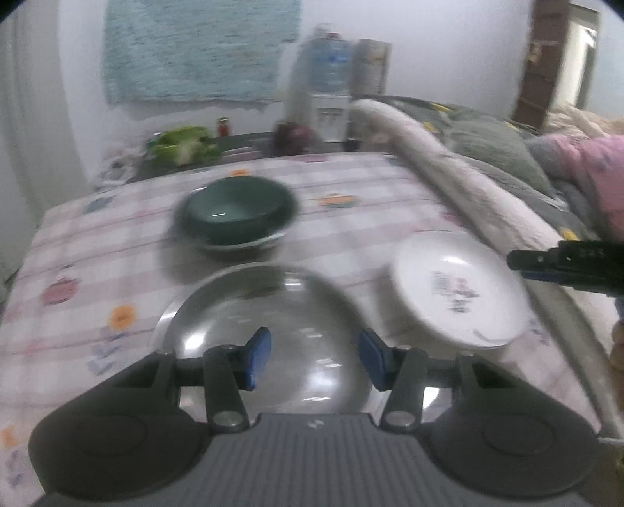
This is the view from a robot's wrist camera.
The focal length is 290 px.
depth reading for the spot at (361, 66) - 1690 millimeters
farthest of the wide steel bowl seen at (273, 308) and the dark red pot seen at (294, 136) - The dark red pot
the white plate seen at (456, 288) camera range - 327 millimeters
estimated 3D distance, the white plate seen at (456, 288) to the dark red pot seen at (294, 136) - 535 millimeters
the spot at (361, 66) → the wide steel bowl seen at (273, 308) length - 2048 millimeters
